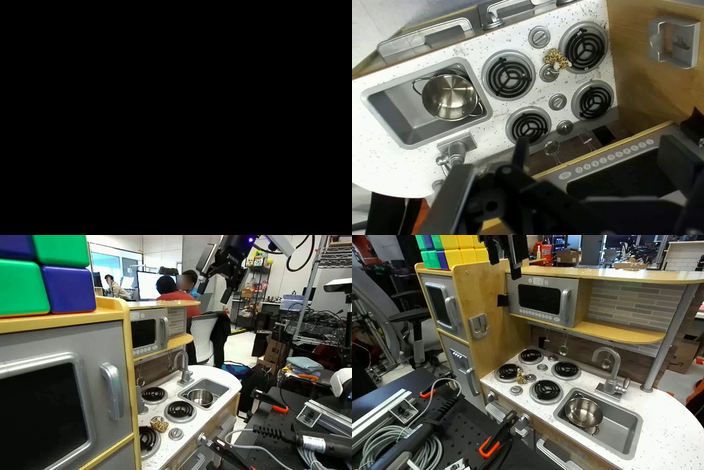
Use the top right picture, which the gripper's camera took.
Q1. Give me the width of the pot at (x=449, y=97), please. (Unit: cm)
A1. about 12.7 centimeters

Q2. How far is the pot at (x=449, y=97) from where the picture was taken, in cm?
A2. about 59.6 centimeters

